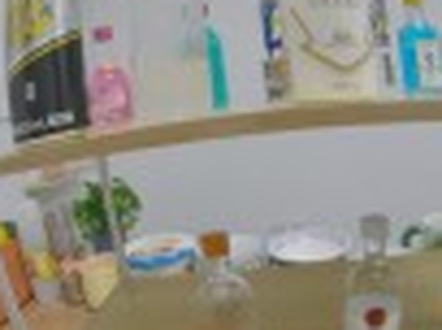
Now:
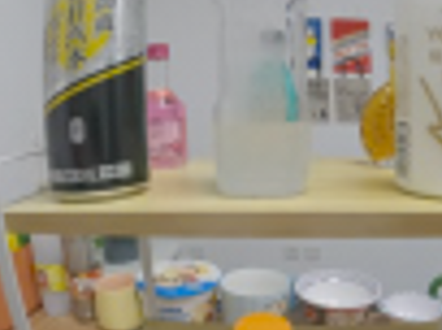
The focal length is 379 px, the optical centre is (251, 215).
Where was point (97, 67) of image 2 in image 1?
[43, 42]
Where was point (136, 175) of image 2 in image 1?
[79, 120]
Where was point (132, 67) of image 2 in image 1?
[70, 40]
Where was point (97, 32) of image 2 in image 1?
[41, 18]
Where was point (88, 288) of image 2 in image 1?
[75, 271]
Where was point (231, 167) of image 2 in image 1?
[147, 101]
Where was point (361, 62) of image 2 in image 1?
hidden
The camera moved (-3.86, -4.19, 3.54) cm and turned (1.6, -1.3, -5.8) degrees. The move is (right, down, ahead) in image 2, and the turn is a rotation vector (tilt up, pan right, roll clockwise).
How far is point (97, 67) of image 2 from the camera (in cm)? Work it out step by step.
In image 1: (43, 42)
Lens distortion: too large to triangulate
Depth ≈ 15.4 cm
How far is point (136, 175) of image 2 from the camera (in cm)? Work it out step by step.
In image 1: (79, 120)
Lens distortion: too large to triangulate
Depth ≈ 17.9 cm
